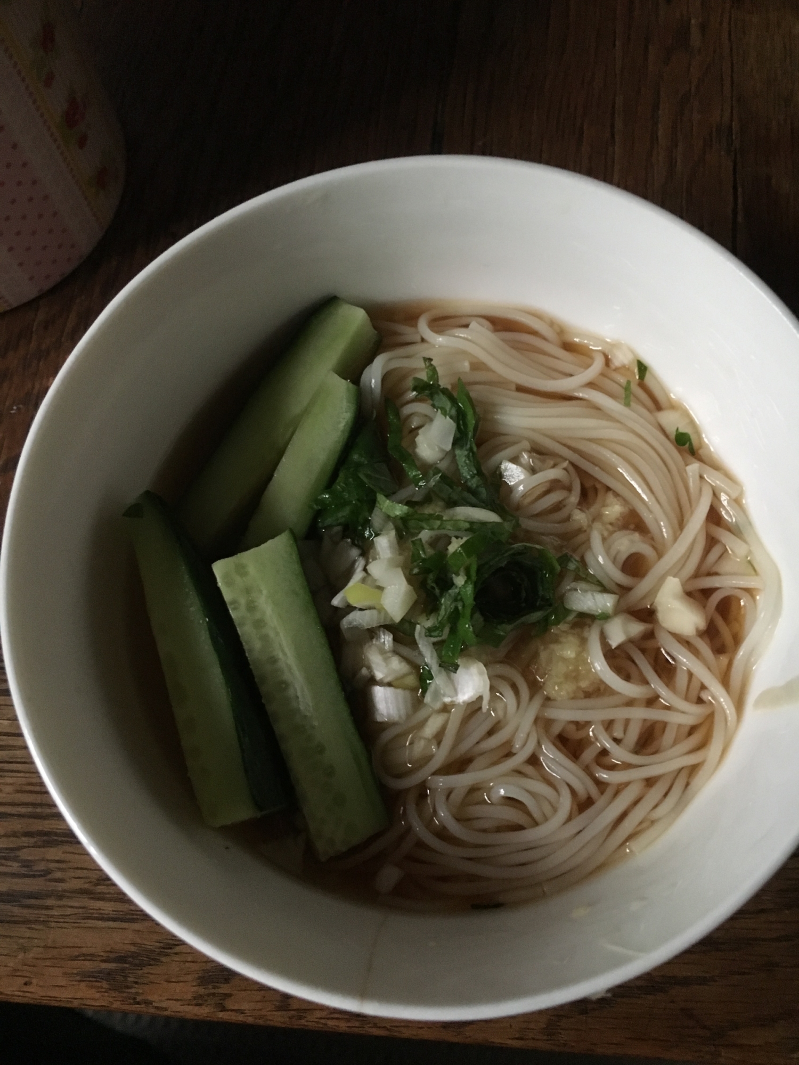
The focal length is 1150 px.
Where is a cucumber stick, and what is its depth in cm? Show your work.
Location: (204, 674)
Opposite edges: (144, 492), (252, 814)
Apparent size = √((252 − 144)² + (814 − 492)²) = 340 px
True size ≈ 6.7 cm
Distance from the camera = focal length × true size / apparent size = 1150 × 6.7 / 340 = 22.7 cm
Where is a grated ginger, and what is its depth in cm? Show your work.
Location: (565, 663)
Opposite edges: (557, 627), (574, 697)
Apparent size = √((574 − 557)² + (697 − 627)²) = 72 px
True size ≈ 1.6 cm
Distance from the camera = focal length × true size / apparent size = 1150 × 1.6 / 72 = 25.6 cm
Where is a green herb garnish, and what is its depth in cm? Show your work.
Location: (467, 550)
Opposite edges: (372, 423), (512, 627)
Apparent size = √((512 − 372)² + (627 − 423)²) = 247 px
True size ≈ 5.2 cm
Distance from the camera = focal length × true size / apparent size = 1150 × 5.2 / 247 = 24.2 cm
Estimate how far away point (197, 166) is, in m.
0.282
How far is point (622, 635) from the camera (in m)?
0.243
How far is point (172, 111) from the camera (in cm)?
28.9
